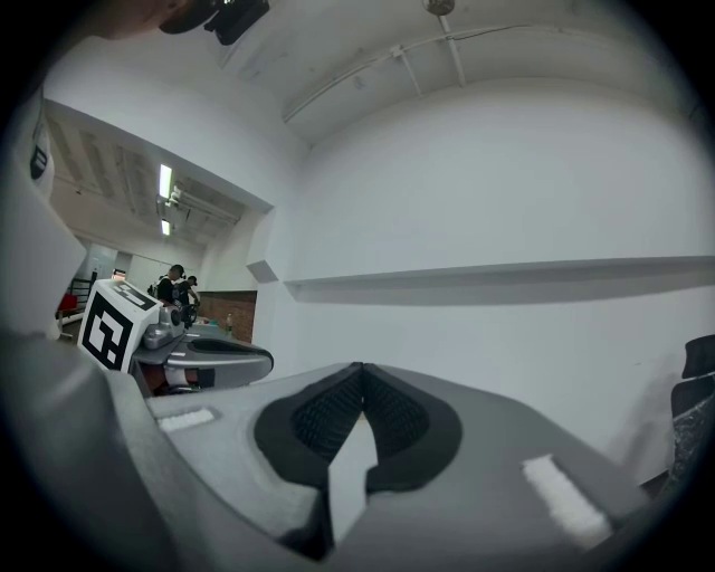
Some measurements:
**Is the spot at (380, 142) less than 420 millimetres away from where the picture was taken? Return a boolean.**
false

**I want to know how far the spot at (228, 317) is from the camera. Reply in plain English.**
Seen from the camera, the spot at (228, 317) lies at a depth of 2006 millimetres.

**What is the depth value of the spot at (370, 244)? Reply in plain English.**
The camera is separated from the spot at (370, 244) by 862 millimetres.

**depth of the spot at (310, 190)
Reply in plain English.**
From the viewpoint of this photo, the spot at (310, 190) is 1328 millimetres away.

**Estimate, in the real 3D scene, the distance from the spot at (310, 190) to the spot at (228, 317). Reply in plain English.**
The direct distance between the spot at (310, 190) and the spot at (228, 317) works out to 2038 millimetres.

